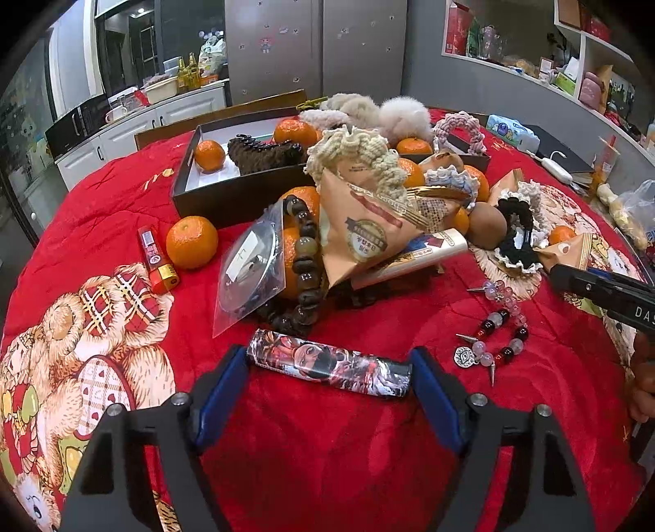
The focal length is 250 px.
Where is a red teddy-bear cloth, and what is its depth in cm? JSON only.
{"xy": [368, 450], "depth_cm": 8.9}
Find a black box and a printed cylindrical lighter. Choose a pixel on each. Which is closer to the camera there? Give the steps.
Black box: at (229, 197), depth ≈ 16.0 cm
Printed cylindrical lighter: at (327, 364), depth ≈ 10.7 cm
Comparison: 10.7 < 16.0
Closer to the camera: printed cylindrical lighter
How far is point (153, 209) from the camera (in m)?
0.200
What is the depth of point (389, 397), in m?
0.103
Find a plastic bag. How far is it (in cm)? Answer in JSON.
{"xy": [249, 266], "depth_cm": 12.3}
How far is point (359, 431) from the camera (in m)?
0.095
